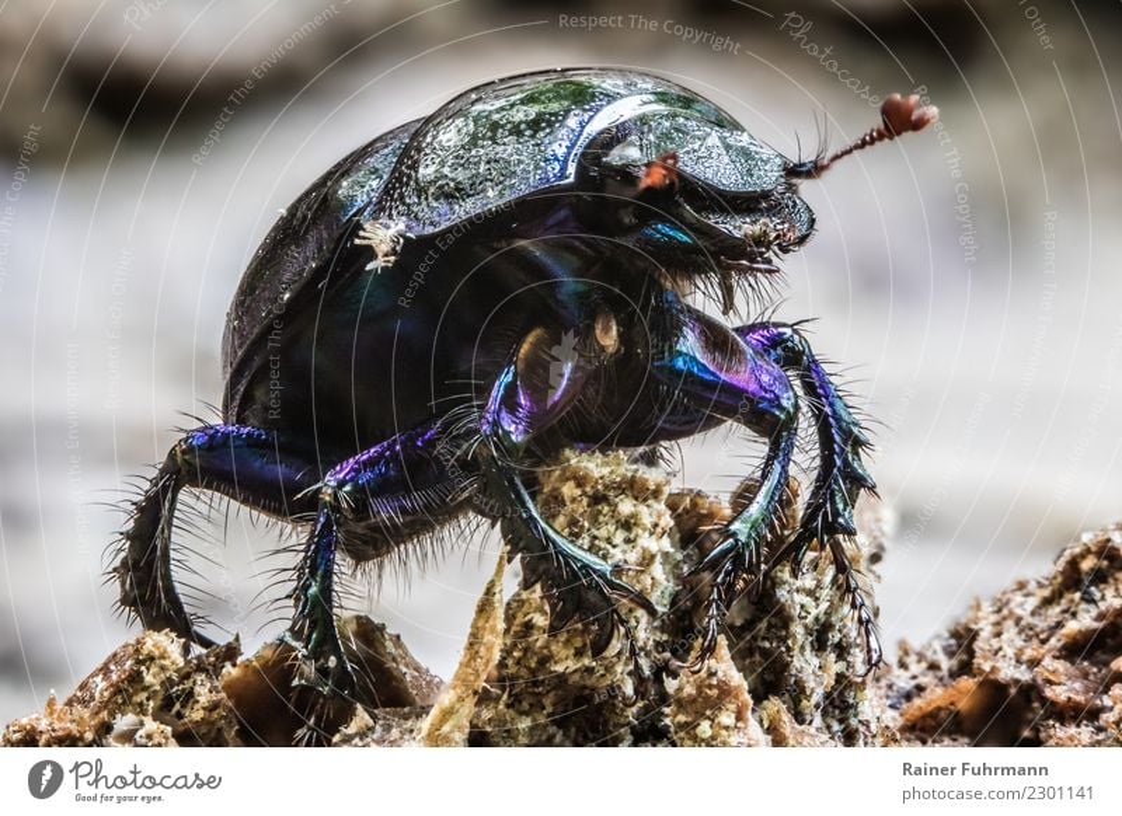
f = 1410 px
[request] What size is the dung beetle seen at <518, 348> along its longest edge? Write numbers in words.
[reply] Two centimetres.
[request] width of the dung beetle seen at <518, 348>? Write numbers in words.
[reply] One centimetre.
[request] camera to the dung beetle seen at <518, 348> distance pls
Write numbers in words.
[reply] Three centimetres.
